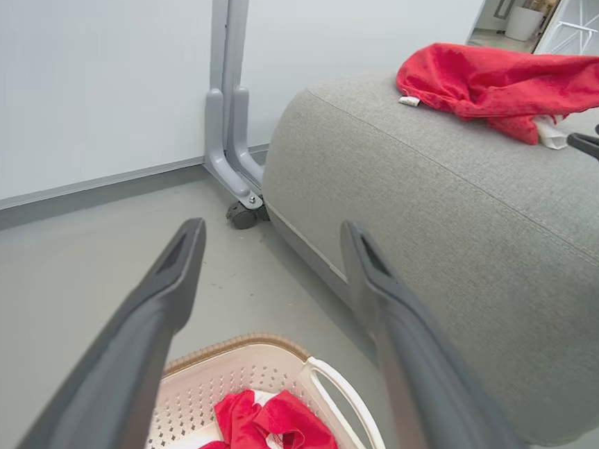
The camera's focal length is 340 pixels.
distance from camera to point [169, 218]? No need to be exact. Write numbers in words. Seventy centimetres
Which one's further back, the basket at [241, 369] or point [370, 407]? Point [370, 407]
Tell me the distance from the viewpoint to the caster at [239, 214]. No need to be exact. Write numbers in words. Seventy centimetres
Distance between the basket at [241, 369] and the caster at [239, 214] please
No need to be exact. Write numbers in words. Thirty-six centimetres
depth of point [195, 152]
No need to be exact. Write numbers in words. Seventy-five centimetres
